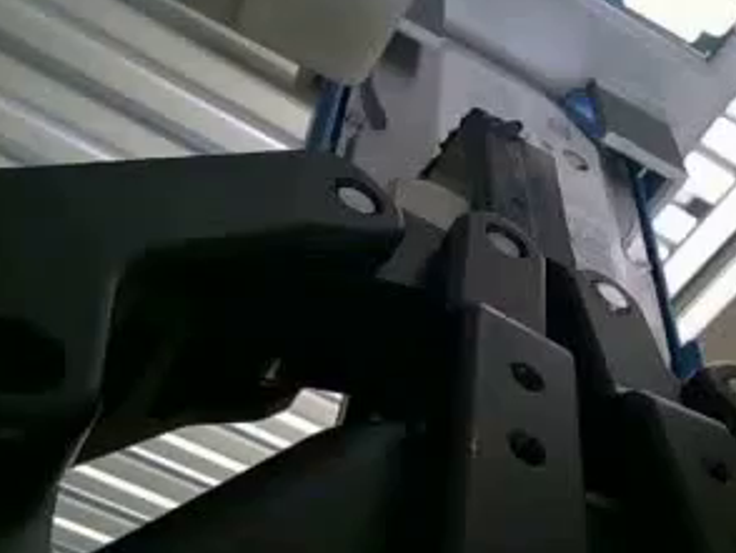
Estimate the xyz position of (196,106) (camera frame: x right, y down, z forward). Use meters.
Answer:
(-0.061, -0.061, 0.359)

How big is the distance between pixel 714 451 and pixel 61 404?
61 mm

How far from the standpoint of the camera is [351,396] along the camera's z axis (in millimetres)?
117

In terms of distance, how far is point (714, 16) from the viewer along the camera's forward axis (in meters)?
0.303

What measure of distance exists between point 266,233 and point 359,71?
0.330ft

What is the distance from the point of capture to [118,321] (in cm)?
9.1

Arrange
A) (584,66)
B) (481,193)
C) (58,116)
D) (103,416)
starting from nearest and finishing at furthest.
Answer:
1. (103,416)
2. (481,193)
3. (584,66)
4. (58,116)

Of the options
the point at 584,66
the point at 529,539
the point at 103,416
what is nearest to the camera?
the point at 529,539

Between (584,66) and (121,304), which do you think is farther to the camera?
(584,66)

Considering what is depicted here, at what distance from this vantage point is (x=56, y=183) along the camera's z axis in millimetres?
92

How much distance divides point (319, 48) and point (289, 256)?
97 mm

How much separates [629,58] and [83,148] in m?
0.200

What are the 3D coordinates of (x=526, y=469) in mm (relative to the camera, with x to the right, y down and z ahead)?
(13, 16, 83)

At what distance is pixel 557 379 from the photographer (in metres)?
0.097

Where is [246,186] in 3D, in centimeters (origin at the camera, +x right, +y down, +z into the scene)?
(-1.2, -0.9, 10.4)

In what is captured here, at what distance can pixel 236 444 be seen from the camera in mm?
458

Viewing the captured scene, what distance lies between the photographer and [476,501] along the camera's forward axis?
77 millimetres

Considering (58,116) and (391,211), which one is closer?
(391,211)

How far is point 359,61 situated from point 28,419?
13.4 centimetres

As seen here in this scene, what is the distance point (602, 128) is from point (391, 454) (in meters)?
0.241

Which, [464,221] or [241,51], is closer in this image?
[464,221]

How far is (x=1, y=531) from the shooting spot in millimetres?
76

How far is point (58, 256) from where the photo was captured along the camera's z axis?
85 millimetres
